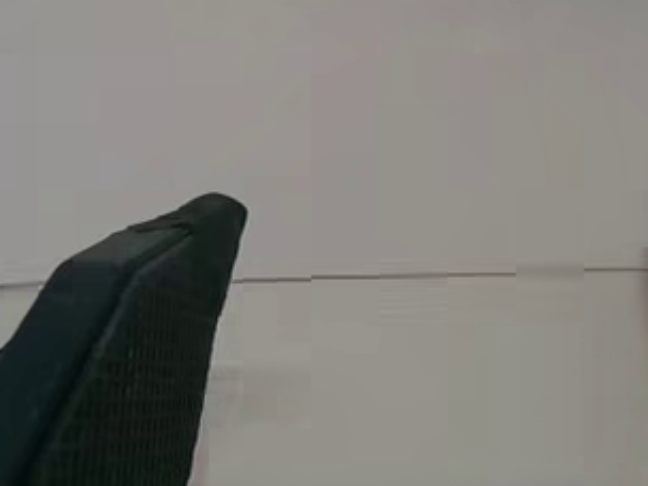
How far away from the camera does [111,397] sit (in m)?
0.072

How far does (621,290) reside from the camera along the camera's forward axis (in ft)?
0.760

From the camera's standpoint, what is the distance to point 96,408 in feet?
0.230

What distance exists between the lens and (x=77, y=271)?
0.267ft

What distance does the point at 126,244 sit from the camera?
8.9 cm

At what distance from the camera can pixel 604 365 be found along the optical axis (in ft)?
0.701

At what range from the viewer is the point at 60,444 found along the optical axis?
0.066m

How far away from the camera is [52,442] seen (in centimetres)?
6.5

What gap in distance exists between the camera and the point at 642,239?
0.808 ft
